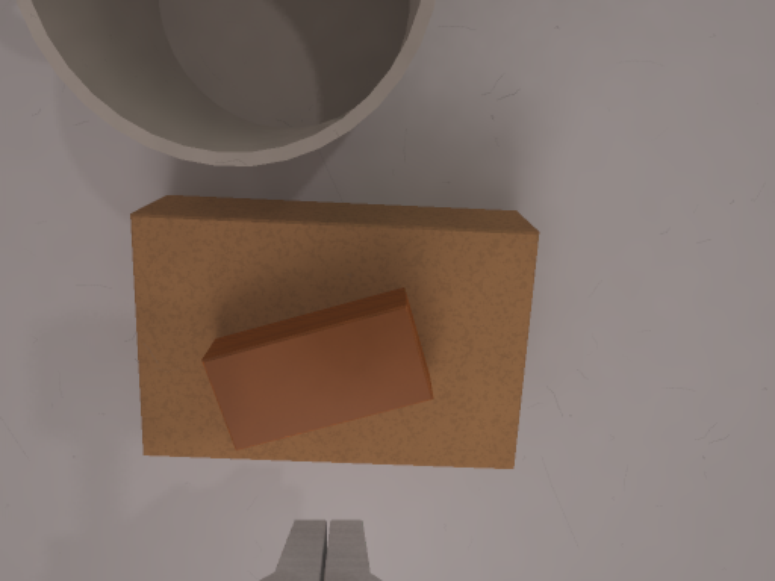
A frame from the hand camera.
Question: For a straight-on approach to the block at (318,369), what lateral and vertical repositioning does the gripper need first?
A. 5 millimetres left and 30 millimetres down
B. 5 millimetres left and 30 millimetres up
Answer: B. 5 millimetres left and 30 millimetres up

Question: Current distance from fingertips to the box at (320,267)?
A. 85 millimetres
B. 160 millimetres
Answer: A. 85 millimetres

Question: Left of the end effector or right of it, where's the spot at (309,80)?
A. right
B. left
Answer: B. left

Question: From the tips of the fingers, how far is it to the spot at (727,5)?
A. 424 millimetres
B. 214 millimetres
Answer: B. 214 millimetres

